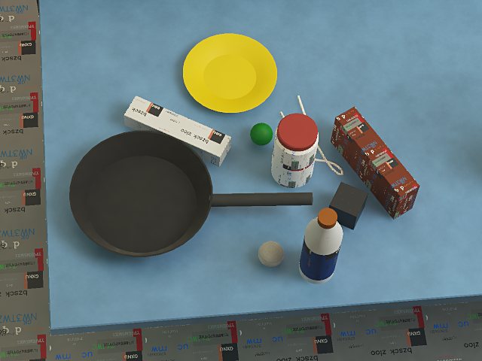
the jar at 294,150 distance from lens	6.9 feet
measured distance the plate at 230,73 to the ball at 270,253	1.3 feet
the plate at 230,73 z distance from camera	7.6 feet
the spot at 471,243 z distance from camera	7.2 feet
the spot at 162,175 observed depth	7.3 feet
